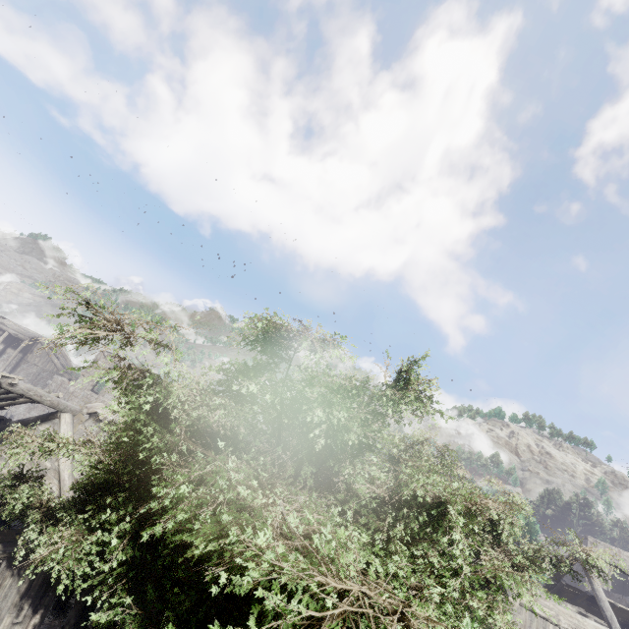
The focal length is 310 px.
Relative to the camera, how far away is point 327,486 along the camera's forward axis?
5.29 meters

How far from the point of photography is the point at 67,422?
1346 cm

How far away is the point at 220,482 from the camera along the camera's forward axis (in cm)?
311

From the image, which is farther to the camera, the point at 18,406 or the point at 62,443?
the point at 18,406

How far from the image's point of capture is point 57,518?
284 inches

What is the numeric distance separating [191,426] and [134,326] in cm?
270

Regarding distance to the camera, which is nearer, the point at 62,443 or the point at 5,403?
the point at 62,443

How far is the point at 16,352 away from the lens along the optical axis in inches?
1512

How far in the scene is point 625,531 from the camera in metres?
69.7

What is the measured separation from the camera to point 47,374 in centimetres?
4066

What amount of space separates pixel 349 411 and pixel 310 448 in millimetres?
780

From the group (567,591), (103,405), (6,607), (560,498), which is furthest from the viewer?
(560,498)

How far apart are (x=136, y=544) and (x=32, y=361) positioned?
4906 centimetres

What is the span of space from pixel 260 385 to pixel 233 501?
1.69m

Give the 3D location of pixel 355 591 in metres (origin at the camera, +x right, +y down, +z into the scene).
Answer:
(0.25, 1.69, 1.92)

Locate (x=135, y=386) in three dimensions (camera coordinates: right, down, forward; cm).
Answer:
(-257, 104, 451)

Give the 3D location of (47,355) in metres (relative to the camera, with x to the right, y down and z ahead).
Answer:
(-35.02, 5.35, 41.28)

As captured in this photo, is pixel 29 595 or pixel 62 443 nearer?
pixel 62 443

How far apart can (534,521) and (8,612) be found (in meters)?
36.4

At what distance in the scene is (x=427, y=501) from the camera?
4.61 metres

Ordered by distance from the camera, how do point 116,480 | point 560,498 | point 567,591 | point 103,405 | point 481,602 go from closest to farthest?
point 481,602
point 116,480
point 103,405
point 567,591
point 560,498

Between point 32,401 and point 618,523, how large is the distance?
10795 cm

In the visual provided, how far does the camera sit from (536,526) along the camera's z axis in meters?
29.8
